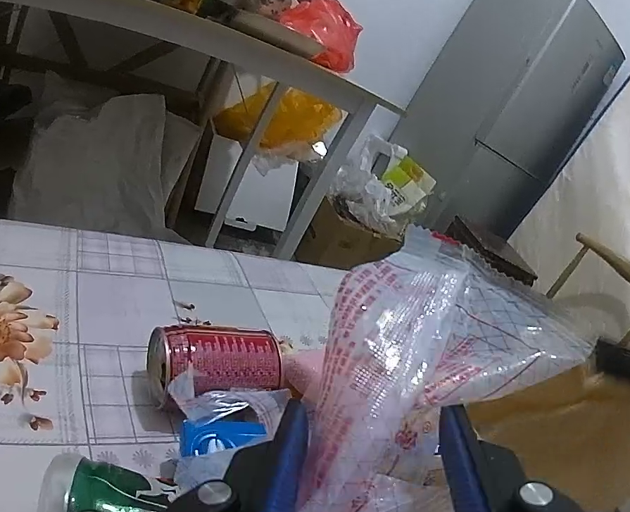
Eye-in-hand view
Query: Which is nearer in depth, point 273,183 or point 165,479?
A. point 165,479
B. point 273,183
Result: A. point 165,479
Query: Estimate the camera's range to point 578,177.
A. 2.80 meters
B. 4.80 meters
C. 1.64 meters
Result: C. 1.64 meters
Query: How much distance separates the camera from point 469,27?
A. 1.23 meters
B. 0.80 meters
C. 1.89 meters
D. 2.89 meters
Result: C. 1.89 meters
